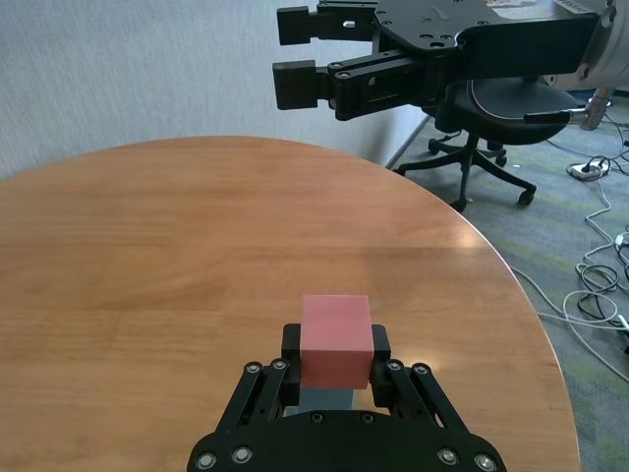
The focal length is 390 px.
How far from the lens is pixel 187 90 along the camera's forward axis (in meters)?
0.656

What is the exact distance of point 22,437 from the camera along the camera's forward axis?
0.222 m

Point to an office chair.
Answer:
[482, 147]

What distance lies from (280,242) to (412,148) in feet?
6.344

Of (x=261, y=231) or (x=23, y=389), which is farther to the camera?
(x=261, y=231)

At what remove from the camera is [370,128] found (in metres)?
1.564

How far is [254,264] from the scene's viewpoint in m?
0.334

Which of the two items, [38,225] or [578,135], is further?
[578,135]

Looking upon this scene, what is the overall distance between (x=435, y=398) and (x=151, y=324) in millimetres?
222

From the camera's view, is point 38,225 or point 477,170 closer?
point 38,225

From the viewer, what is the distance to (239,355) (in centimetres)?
26.3

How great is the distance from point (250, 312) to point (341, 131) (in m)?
1.113

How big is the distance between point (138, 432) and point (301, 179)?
298 millimetres

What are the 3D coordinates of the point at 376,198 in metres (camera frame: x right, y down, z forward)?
(0.071, -0.045, 0.412)

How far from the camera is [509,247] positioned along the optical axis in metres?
1.510

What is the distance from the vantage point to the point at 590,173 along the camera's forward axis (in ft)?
6.121

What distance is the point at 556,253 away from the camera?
147.8 centimetres

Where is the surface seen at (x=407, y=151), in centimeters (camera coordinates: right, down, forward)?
(52.8, -47.8, 208.9)
